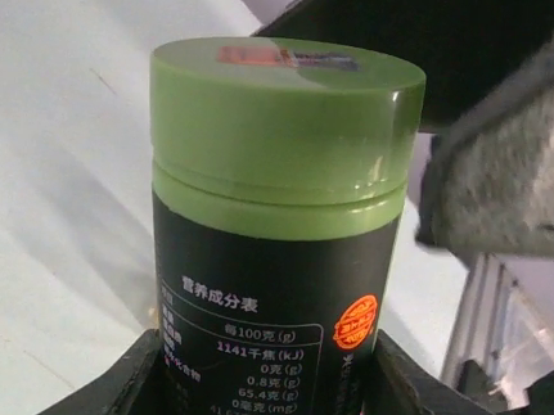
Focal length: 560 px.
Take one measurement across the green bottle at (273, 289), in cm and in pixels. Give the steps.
Actual size ~ 4.2 cm
Edge pixels: (158, 276), (379, 302)
Size in pixels = sqrt((379 - 158)**2 + (302 - 276)**2) = 223 px
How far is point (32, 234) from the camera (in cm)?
31.9
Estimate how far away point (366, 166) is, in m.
0.087
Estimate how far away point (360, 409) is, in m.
0.129
